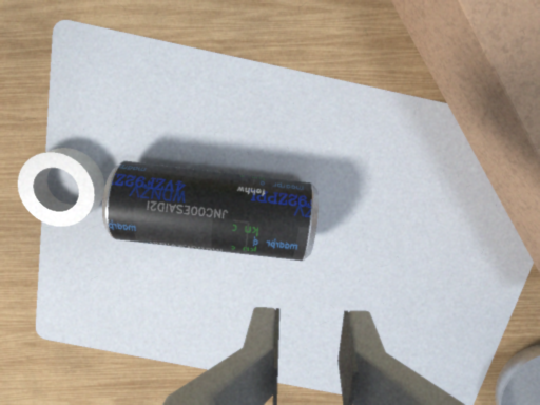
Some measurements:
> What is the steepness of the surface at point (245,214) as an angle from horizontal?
18°.
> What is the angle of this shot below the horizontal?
73°.
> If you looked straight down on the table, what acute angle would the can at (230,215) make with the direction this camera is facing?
86°.
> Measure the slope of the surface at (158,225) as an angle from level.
10°.
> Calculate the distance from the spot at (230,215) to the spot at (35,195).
14.3 cm.
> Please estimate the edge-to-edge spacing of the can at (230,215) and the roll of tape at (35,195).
1.7 cm.
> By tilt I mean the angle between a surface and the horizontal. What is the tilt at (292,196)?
53°.
